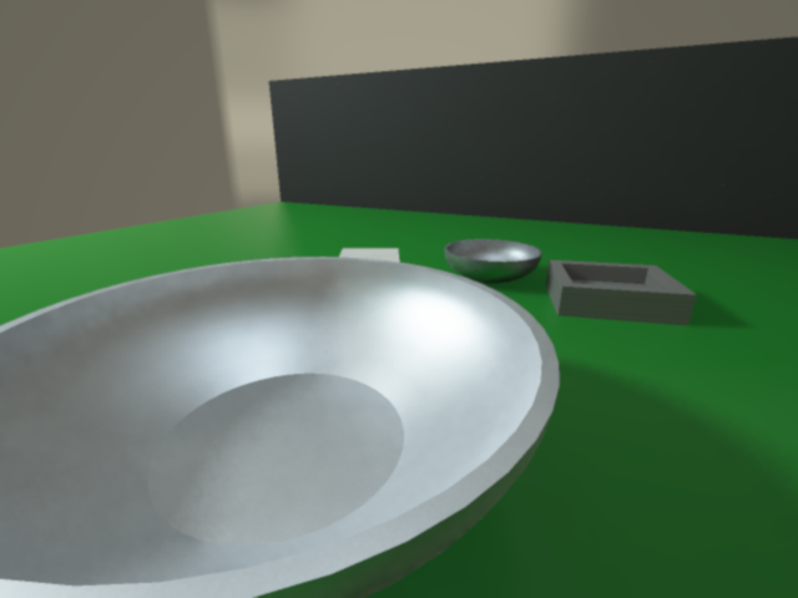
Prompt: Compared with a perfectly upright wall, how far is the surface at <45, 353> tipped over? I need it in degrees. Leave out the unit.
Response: 25

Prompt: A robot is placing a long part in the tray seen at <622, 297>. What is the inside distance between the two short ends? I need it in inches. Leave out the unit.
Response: 2.6

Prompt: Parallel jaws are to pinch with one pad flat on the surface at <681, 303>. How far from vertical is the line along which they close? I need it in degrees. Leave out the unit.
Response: 90

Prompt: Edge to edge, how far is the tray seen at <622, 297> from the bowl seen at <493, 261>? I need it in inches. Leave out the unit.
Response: 0.3

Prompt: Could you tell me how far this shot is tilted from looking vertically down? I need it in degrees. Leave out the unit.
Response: 69

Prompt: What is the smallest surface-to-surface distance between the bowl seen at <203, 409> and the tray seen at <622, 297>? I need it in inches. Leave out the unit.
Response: 4.7

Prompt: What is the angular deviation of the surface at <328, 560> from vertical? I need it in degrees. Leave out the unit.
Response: 90

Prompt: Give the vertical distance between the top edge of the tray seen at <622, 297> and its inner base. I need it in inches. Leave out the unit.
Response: 0.6

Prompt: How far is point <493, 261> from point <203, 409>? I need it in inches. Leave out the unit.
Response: 11.8

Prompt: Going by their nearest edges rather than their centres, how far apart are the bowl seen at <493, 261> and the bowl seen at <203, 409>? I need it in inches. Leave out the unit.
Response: 5.0

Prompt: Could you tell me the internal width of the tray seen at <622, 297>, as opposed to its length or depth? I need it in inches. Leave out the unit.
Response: 2.2

